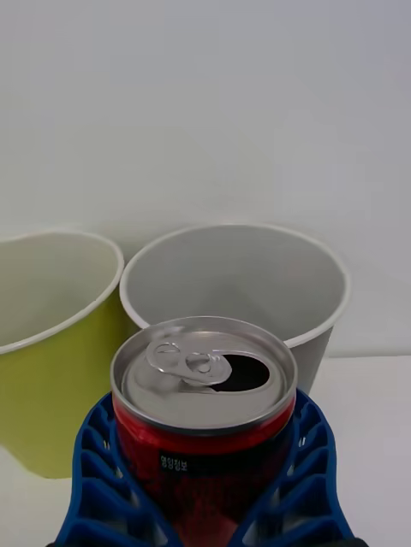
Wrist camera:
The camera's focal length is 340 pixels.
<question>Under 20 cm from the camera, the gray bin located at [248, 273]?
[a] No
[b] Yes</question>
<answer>a</answer>
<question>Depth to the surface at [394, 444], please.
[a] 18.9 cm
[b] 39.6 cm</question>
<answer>b</answer>
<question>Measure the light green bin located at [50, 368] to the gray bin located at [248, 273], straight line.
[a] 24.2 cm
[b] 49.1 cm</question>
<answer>a</answer>
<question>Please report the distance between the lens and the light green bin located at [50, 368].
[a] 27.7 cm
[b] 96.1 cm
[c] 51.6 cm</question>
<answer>a</answer>
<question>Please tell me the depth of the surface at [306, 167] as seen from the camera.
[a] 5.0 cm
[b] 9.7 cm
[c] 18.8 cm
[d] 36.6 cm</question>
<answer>d</answer>
